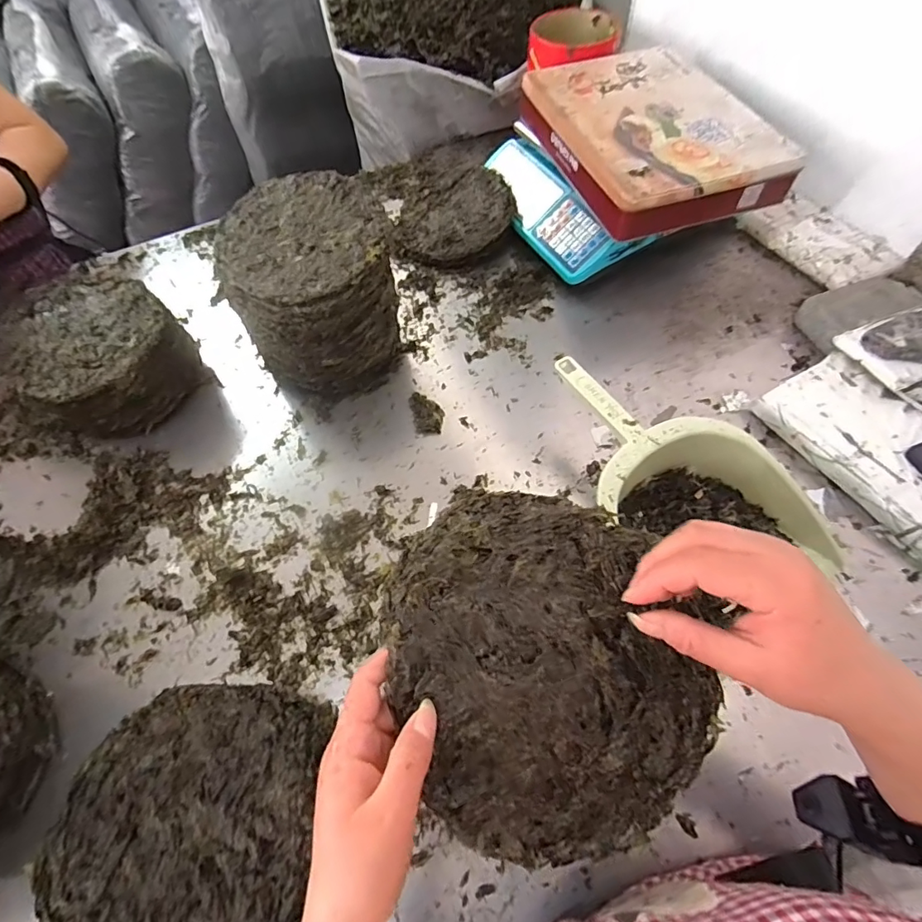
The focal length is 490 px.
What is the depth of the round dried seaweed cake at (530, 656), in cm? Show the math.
Edges: (530, 493), (530, 869)
True span ≈ 22.8 cm
Span in pixels = 869 - 493 = 376 px
Depth = focal length * true span / span in pixels = 490 * 22.8 / 376 = 29.7 cm
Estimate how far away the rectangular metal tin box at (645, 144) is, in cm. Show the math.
Edges: (541, 145), (797, 145)
True span ≈ 38.6 cm
Span in pixels = 797 - 541 = 256 px
Depth = focal length * true span / span in pixels = 490 * 38.6 / 256 = 73.9 cm
